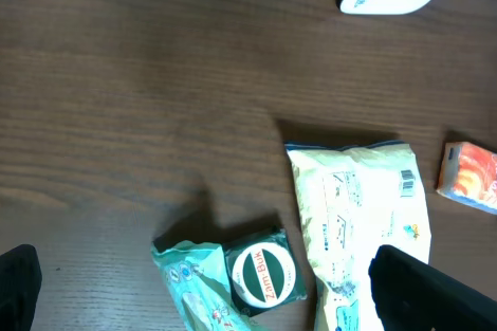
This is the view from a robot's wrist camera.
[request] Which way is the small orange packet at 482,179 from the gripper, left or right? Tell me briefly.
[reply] The small orange packet at 482,179? right.
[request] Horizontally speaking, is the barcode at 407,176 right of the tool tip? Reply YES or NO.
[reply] YES.
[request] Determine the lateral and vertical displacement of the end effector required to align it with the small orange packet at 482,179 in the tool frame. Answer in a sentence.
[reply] It's 0.259 metres right and 0.095 metres down.
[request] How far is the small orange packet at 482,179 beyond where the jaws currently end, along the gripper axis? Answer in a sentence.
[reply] The small orange packet at 482,179 is 0.198 metres ahead.
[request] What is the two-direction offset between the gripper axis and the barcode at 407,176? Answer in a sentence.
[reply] Move 0.177 metres right and 0.082 metres down.
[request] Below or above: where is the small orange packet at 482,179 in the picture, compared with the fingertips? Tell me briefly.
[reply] In the picture, the small orange packet at 482,179 is above the fingertips.
